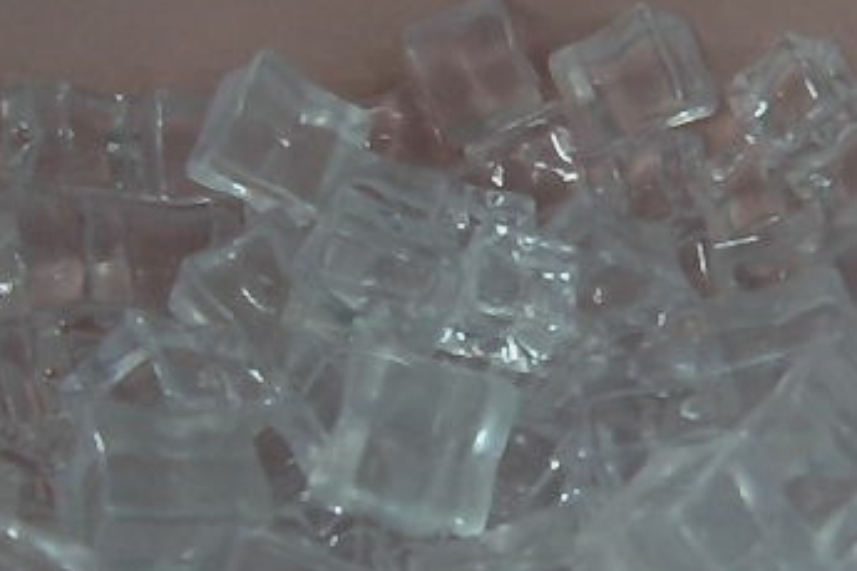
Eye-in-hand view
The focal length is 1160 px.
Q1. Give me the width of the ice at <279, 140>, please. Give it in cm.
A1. 2.5 centimetres

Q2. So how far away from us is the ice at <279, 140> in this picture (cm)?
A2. 20.8 centimetres

